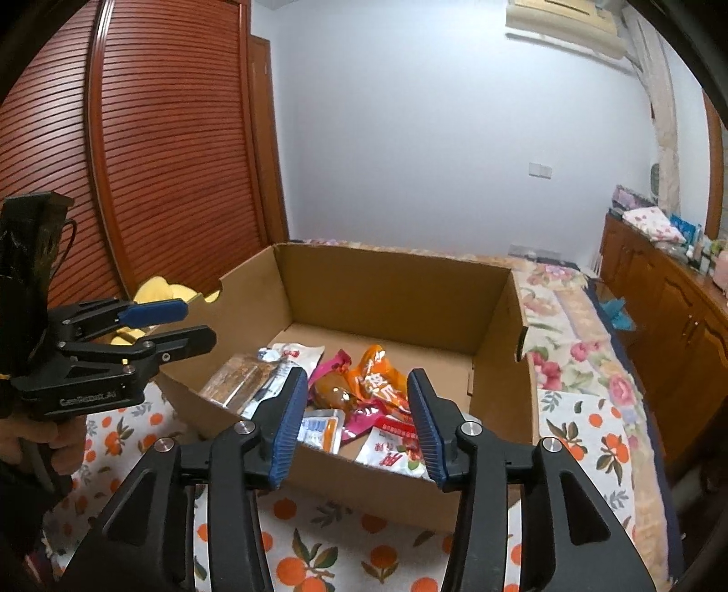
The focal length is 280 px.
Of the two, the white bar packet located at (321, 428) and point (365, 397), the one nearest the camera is the white bar packet located at (321, 428).
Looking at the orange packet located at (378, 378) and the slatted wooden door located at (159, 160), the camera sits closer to the orange packet.
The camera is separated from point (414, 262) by 301 millimetres.
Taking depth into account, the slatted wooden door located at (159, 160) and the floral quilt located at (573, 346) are 1405 millimetres apart.
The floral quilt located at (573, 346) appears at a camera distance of 654 millimetres.
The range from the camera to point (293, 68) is 1560 millimetres.
